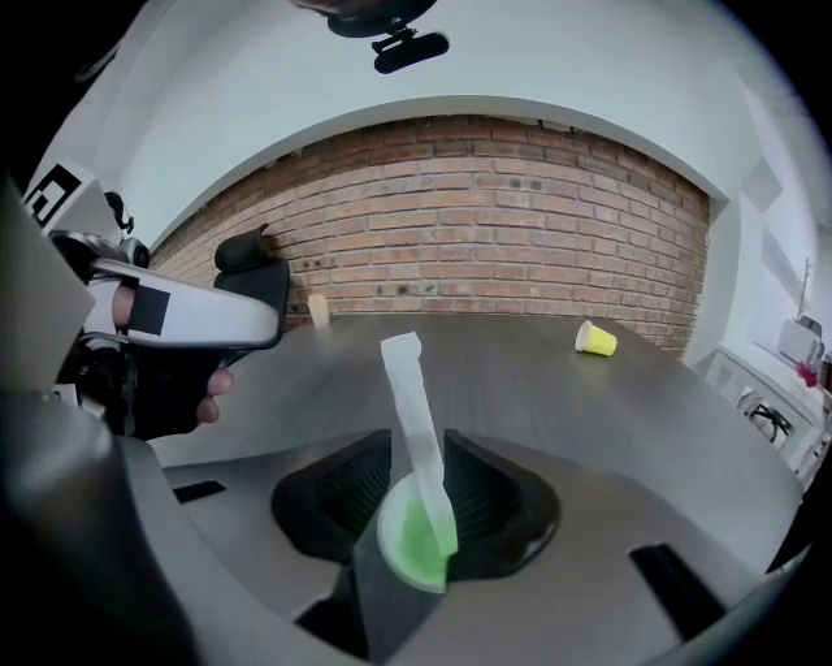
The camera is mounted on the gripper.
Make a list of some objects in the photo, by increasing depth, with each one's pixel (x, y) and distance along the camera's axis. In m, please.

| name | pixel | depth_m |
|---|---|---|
| yellow cup | [589, 338] | 0.349 |
| black office chair | [243, 262] | 0.598 |
| beige cup | [317, 305] | 0.599 |

